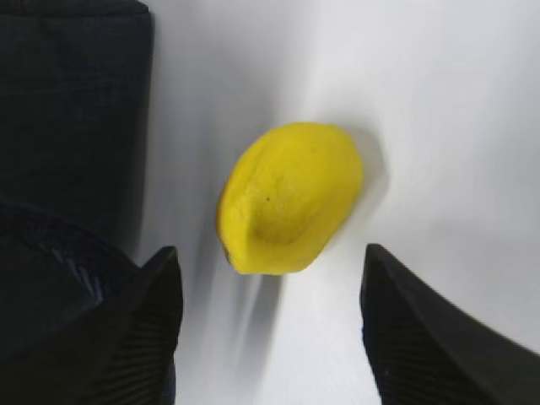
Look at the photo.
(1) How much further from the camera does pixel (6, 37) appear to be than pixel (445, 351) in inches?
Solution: 3.2 inches
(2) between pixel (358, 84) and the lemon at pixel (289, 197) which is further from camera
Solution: pixel (358, 84)
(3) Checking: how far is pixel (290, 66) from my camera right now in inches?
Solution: 7.5 inches
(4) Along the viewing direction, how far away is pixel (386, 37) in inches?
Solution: 6.7 inches
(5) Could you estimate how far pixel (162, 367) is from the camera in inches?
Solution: 4.0 inches
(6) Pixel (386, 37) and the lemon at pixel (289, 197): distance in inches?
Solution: 3.2 inches
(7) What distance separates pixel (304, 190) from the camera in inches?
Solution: 5.5 inches
